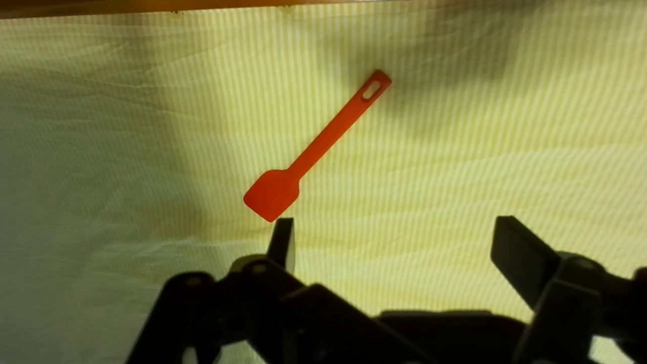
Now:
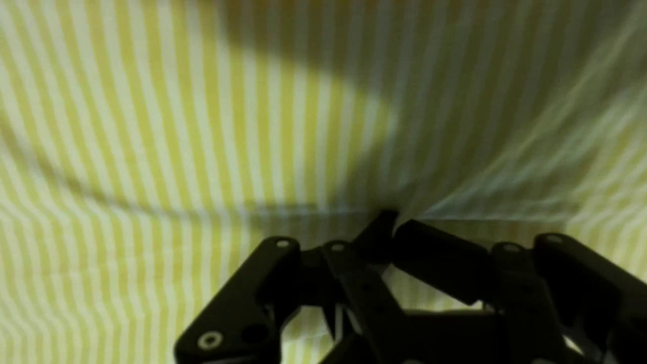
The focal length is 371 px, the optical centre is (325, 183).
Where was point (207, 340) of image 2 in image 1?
on the gripper
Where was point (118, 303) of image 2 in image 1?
[418, 180]
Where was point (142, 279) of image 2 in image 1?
[432, 170]
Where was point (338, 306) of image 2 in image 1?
on the gripper
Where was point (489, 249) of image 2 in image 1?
on the gripper
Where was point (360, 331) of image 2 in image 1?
on the gripper
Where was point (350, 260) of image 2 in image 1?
on the gripper
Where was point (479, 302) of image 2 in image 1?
on the gripper
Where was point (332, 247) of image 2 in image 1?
on the gripper
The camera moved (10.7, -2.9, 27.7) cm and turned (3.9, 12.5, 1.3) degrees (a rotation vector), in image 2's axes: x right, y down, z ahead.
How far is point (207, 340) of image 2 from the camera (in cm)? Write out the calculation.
Match in image 1: it moves with the camera, so can't triangulate
Depth: about 8.5 cm
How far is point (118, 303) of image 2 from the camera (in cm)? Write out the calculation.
Match in image 1: (418, 180)
Lens distortion: small
Corrected for the turn = (418, 180) rotated by (-3.9, -12.5, -1.3) degrees = (335, 204)
Disparity in x = 335 - 118 = 217 px
Pixels from centre = 335 - 325 = 10 px
Depth = (focal length * move right - pixels from centre * move ahead) / disparity = (371 * 10.7 - 10 * 27.7) / 217 = (3969.7 - 277) / 217 = 3692.7 / 217 = 17.0 cm
